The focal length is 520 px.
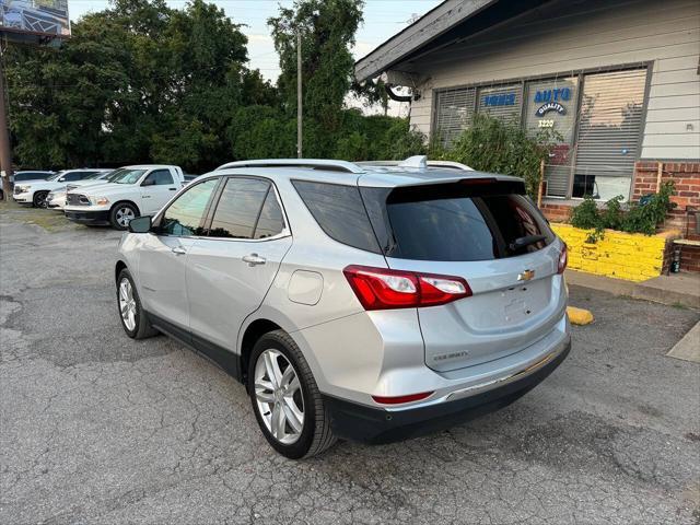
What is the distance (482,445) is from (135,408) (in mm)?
2392

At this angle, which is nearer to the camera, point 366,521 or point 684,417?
point 366,521

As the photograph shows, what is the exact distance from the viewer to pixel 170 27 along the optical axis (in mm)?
32812

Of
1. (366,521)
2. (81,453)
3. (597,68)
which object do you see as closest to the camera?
(366,521)

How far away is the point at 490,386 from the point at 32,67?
2942 cm

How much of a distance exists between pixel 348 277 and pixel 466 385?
0.79m

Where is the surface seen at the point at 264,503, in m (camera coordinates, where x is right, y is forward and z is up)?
(-0.44, 2.68, -1.24)

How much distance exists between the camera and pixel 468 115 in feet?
30.7

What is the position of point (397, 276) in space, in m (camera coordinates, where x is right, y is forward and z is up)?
(0.22, 2.44, -0.06)

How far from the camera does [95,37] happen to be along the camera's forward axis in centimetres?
2770

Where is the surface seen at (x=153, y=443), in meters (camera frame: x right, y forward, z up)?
(-1.22, 3.25, -1.12)

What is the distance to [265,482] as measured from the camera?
112 inches

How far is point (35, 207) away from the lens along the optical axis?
2075 cm

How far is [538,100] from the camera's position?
8445 mm

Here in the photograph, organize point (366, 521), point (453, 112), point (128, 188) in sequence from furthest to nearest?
point (128, 188) > point (453, 112) > point (366, 521)

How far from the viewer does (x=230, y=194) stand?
370cm

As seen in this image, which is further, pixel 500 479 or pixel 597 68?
pixel 597 68

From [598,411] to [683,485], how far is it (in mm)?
843

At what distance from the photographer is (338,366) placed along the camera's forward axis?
2.58m

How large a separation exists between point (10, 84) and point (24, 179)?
19.3 ft

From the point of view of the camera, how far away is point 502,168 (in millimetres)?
8328

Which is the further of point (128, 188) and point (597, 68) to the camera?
point (128, 188)

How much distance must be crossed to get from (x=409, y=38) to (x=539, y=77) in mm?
2168
